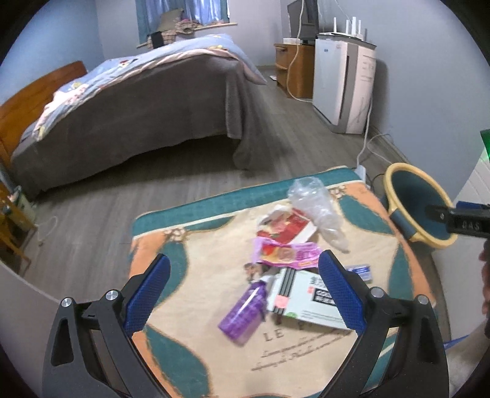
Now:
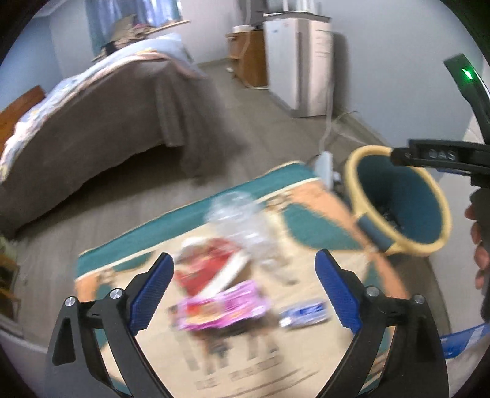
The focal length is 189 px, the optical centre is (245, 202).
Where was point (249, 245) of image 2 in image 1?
[319, 217]
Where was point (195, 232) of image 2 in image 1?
[272, 204]
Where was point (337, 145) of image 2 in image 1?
[370, 162]
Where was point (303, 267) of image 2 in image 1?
[354, 240]
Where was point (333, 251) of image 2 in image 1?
[374, 232]
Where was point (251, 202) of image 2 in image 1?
[322, 187]
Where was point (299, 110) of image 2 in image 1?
[339, 126]
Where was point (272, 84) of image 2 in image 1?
[314, 98]
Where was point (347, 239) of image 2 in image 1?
[383, 226]
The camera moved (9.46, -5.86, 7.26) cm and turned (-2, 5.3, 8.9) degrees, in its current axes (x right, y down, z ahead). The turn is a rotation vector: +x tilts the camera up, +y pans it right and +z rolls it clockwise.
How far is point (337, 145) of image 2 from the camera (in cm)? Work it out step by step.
In image 1: (370, 162)
Lens distortion: too large to triangulate
Depth ≈ 76.5 cm
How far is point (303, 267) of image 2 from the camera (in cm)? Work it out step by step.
In image 1: (354, 240)
Lens distortion: too large to triangulate
Depth ≈ 23.5 cm
